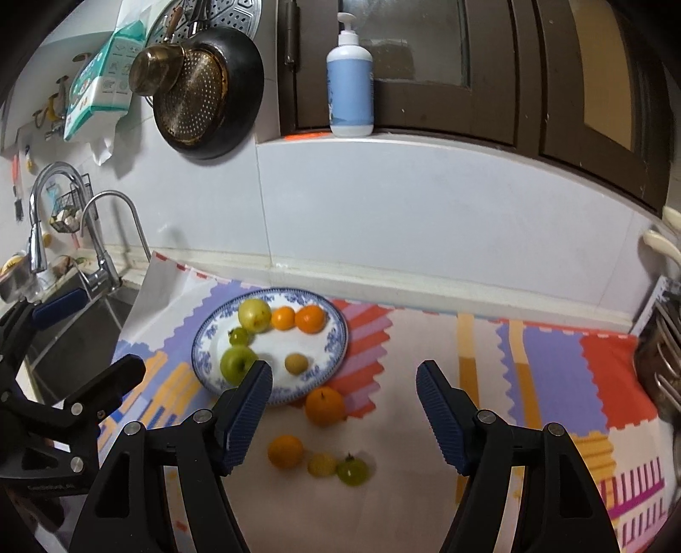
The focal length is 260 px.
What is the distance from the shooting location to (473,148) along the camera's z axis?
0.879ft

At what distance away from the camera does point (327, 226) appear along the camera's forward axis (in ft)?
1.211

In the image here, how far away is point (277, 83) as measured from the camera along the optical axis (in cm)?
30.7

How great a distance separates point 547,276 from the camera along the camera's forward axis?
308mm

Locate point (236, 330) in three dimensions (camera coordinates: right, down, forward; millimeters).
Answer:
(-146, 52, 330)

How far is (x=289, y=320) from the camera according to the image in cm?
35.5

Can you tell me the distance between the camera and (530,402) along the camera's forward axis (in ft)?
0.805

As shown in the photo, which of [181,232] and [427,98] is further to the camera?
[181,232]

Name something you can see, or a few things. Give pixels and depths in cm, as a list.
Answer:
- green apple (236, 364): 26.3 cm
- soap bottle (350, 85): 24.9 cm
- blue-and-white plate (200, 362): 29.9 cm
- small green fruit (352, 470): 18.8 cm
- small yellow fruit (322, 464): 19.5 cm

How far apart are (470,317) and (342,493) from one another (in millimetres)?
297

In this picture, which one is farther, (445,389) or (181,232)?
(181,232)

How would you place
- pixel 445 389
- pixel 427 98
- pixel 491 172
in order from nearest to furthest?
pixel 445 389, pixel 491 172, pixel 427 98

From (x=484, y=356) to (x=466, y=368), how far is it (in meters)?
0.037

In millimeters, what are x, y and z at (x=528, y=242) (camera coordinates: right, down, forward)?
(253, -69, 292)

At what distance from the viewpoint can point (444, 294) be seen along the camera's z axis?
1.187 ft

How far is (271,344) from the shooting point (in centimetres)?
34.3

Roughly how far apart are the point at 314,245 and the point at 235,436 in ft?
1.128

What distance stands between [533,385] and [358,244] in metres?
0.318
